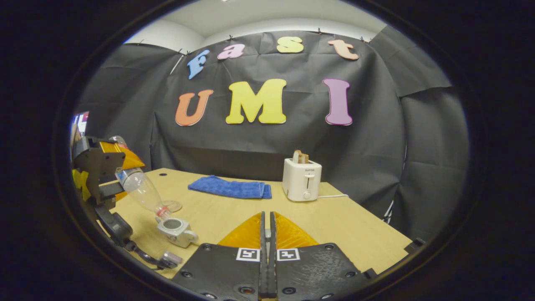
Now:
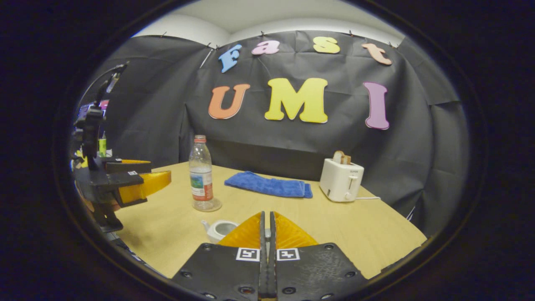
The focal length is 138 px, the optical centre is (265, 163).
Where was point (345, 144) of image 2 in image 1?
[305, 143]
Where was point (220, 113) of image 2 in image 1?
[186, 120]
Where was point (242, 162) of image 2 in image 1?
[207, 167]
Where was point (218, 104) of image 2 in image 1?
[184, 111]
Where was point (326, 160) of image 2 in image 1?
[285, 160]
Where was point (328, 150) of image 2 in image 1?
[288, 150]
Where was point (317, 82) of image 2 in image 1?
[276, 82]
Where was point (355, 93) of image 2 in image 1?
[314, 91]
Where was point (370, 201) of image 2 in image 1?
[334, 199]
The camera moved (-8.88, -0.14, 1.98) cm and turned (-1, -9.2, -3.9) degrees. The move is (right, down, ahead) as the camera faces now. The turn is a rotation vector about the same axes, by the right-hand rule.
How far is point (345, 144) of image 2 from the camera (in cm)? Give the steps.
In image 1: (305, 143)
Lens distortion: too large to triangulate
Depth ≈ 63.0 cm
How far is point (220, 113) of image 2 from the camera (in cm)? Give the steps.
In image 1: (186, 120)
Lens distortion: too large to triangulate
Depth ≈ 84.3 cm
